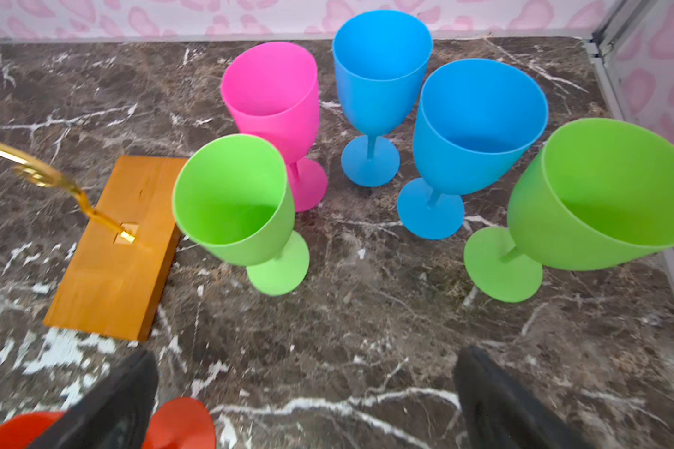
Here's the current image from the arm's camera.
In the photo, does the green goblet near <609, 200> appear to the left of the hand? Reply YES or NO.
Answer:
NO
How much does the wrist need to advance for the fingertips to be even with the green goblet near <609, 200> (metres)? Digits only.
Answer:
0.135
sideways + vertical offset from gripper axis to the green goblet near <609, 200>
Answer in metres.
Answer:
0.226 to the right / 0.021 down
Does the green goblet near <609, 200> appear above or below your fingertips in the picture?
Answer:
above
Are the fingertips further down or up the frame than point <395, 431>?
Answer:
up
